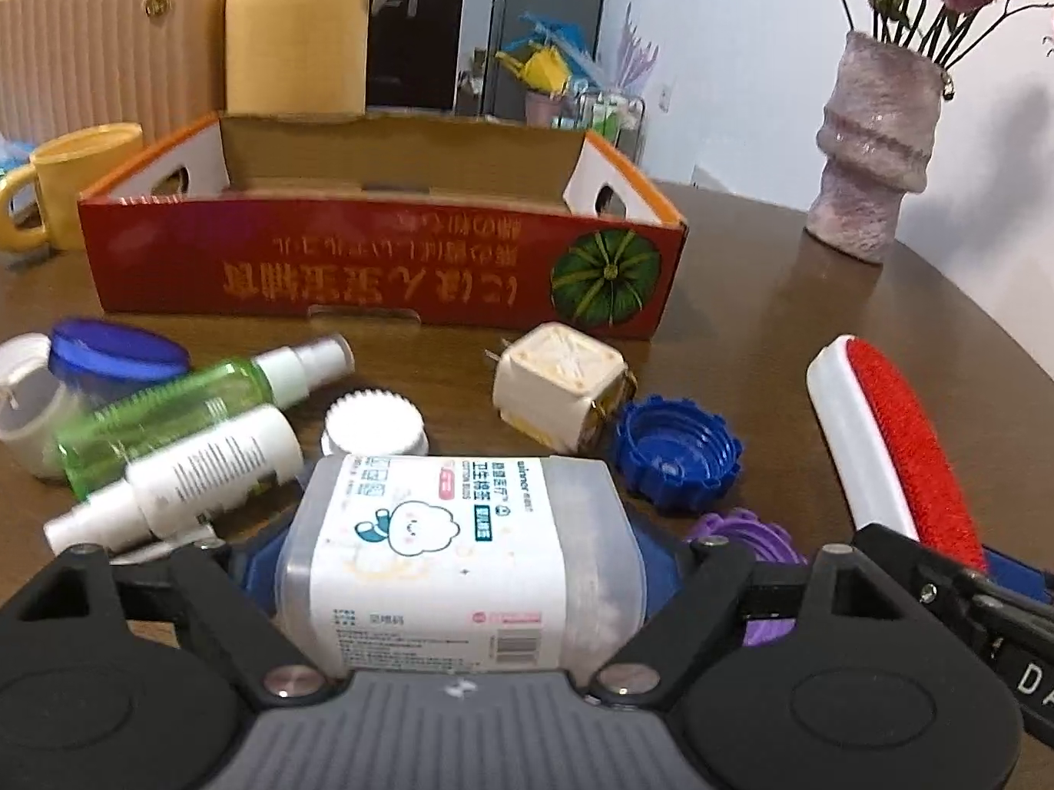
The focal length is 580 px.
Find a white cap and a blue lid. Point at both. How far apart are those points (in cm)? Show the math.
White cap: pixel (365, 423), depth ≈ 21.4 cm
Blue lid: pixel (677, 454), depth ≈ 22.7 cm
Gap in the image plane ≈ 12.7 cm
Depth gap = 22.7 − 21.4 = 1.3 cm
Straight-line distance = √(gap in the image plane² + depth gap²) = √(12.7² + 1.3²) = 12.8 cm
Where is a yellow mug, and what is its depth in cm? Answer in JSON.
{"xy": [66, 163], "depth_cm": 31.3}
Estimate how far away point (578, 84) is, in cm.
208.5
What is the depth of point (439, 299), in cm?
29.2
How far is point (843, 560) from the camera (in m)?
0.083
